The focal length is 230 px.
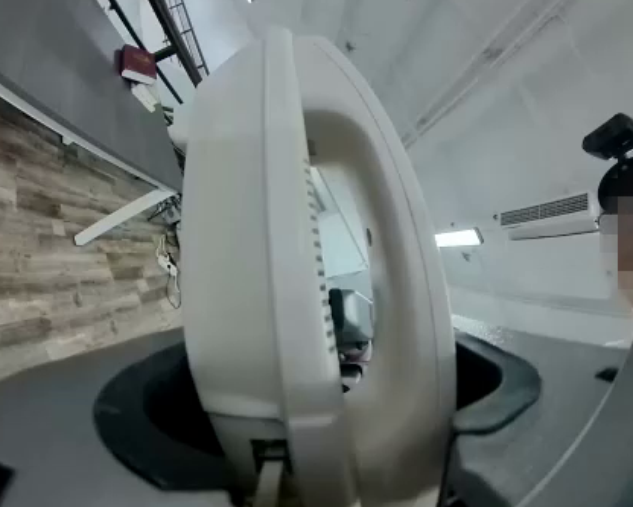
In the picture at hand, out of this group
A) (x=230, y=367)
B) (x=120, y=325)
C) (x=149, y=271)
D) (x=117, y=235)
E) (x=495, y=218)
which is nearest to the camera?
(x=230, y=367)

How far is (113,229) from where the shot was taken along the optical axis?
1.380m

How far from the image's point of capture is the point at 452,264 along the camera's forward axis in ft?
11.391

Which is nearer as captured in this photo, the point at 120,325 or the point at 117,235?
the point at 120,325

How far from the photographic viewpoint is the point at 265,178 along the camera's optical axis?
2.81 inches

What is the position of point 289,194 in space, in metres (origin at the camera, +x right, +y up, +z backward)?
(-0.009, 0.019, -0.071)

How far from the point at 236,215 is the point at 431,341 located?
8.0cm

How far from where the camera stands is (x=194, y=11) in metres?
3.272

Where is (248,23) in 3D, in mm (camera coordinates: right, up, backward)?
(-1610, 5108, -3470)

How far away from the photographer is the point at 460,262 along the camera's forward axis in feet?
10.697

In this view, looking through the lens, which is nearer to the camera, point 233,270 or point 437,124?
point 233,270

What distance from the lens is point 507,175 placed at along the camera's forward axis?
1967 millimetres

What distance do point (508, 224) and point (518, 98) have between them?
47.16 inches

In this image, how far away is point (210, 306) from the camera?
0.071 metres

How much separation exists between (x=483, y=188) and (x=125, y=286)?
366.7cm

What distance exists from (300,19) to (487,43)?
4731mm

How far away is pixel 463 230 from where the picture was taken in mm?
2383
